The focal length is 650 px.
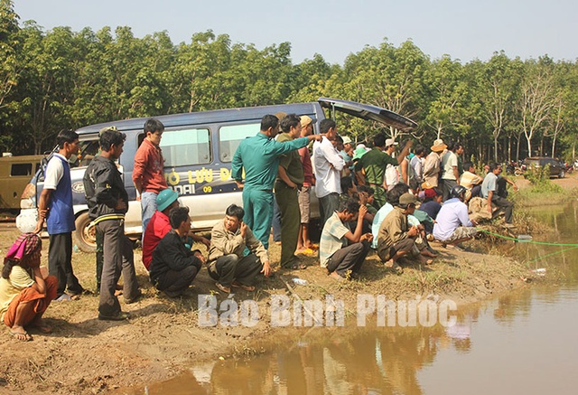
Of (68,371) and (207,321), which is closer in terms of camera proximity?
(68,371)

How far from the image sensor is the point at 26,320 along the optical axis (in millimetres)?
5871

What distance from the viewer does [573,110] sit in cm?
4884

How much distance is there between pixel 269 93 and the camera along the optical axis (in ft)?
146

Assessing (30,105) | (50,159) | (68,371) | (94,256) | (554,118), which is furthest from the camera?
(554,118)

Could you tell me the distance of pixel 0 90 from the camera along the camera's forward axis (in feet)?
74.2

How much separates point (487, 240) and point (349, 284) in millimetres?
5252

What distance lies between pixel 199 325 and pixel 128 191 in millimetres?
3784

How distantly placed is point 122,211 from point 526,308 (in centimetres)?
495

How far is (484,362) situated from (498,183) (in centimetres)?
767

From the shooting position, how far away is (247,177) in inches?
318

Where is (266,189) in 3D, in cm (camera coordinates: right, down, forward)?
(-27, -10, 796)

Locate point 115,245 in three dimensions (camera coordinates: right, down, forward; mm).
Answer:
(-1714, 472, 6445)

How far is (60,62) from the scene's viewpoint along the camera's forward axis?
27344 mm

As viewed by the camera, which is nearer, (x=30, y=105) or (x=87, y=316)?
(x=87, y=316)

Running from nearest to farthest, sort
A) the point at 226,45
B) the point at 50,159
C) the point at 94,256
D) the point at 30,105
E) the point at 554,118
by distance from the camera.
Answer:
the point at 50,159
the point at 94,256
the point at 30,105
the point at 554,118
the point at 226,45

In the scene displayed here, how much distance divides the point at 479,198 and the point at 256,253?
6855 millimetres

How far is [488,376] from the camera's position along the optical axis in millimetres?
5742

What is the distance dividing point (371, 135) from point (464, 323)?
109 ft

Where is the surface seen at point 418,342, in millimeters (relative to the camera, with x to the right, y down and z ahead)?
(1350, 1505, 6809)

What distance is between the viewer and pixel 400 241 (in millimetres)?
8594

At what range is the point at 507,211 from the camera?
41.9ft

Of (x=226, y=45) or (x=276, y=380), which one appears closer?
(x=276, y=380)
